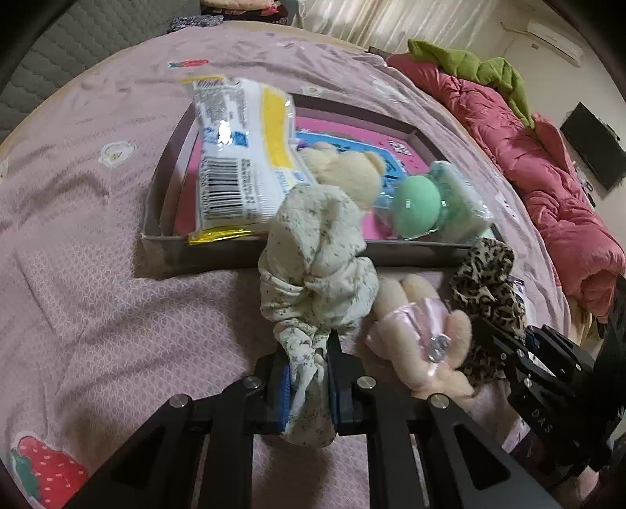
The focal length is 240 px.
How far off is the spot at pixel (419, 312) from whoever took this picture, in millimeters? Answer in a sentence.
From the lens, the spot at pixel (419, 312) is about 129mm away.

For this image, determine the depth of the spot at pixel (329, 268). I need it in millimeters. Answer in a sentence.
The distance between the lens and the spot at pixel (329, 268) is 93mm.

how far the spot at pixel (263, 415) from the spot at pixel (137, 174)
I need it in millimeters. Answer in a sentence.
In the real scene, the spot at pixel (263, 415) and the spot at pixel (137, 174) are separated by 195mm, point to point.

Which is closest to the camera between the spot at pixel (304, 255) and the spot at pixel (516, 273)? Answer in a sentence.
Of the two, the spot at pixel (304, 255) and the spot at pixel (516, 273), the one nearest the camera is the spot at pixel (304, 255).

Between the spot at pixel (516, 273) and the spot at pixel (419, 312), how far is it, in millimeters? Answer in a sentence.
A straight line from the spot at pixel (419, 312) to the spot at pixel (516, 273) would be 261mm long.

Is the spot at pixel (263, 415) or the spot at pixel (423, 273) the nearer one? Answer in a sentence.
In the comparison between the spot at pixel (263, 415) and the spot at pixel (423, 273), the closer to the camera is the spot at pixel (263, 415).

